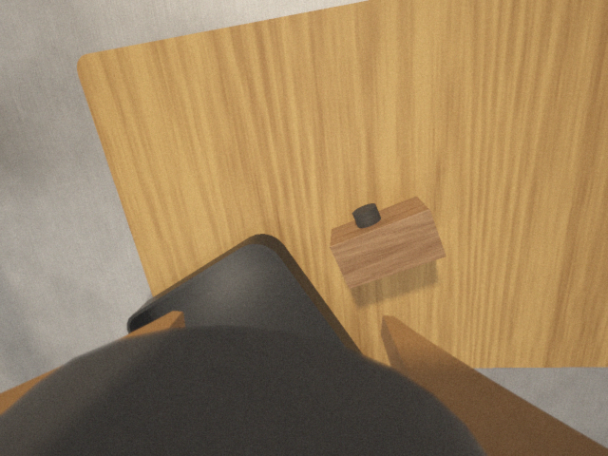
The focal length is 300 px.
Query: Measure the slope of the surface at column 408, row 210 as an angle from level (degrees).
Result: 90°
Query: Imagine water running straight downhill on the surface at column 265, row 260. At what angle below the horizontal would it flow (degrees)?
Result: 0°
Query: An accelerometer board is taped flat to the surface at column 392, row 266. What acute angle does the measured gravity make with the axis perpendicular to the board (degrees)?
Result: 0°
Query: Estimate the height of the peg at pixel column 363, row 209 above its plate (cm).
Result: 1.0cm
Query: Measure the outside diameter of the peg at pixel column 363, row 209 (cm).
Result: 1.6cm
